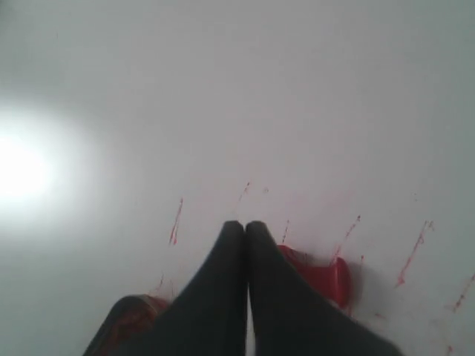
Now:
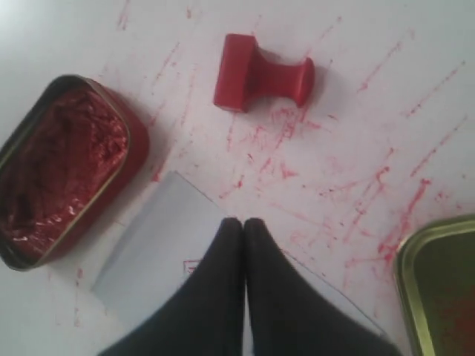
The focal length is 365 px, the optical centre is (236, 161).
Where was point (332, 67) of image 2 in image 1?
[365, 263]
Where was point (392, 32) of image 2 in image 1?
[413, 225]
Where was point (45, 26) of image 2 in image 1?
[110, 248]
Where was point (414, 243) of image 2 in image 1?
out of view
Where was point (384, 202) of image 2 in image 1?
out of view
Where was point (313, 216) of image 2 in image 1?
out of view
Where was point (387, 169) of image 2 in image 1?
out of view
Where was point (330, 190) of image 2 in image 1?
out of view
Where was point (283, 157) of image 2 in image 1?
out of view
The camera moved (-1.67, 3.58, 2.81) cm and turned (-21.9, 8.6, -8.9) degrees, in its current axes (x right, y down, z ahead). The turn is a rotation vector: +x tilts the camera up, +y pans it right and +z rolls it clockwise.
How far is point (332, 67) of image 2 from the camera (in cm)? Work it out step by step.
Match in image 1: (365, 263)
Lens distortion: small
Corrected for the turn = (365, 263) rotated by (21.9, -8.6, 8.9) degrees = (297, 133)
Parallax in y = 133 − 67 = 66 px
Pixels from centre = 133 − 161 = -28 px
Depth = (focal length × move down − pixels from centre × move ahead) ÷ parallax = (365 × 3.58 − (-28) × 2.81) ÷ 66 = (1306.7 − (-78.68)) ÷ 66 = 1385.38 ÷ 66 = 21.0 cm
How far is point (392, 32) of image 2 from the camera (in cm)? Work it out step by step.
Match in image 1: (413, 225)
Lens distortion: small
Corrected for the turn = (413, 225) rotated by (21.9, -8.6, 8.9) degrees = (348, 106)
Parallax in y = 106 − 32 = 74 px
Pixels from centre = 106 − 161 = -55 px
Depth = (focal length × move down − pixels from centre × move ahead) ÷ parallax = (365 × 3.58 − (-55) × 2.81) ÷ 74 = (1306.7 − (-154.55)) ÷ 74 = 1461.25 ÷ 74 = 19.7 cm
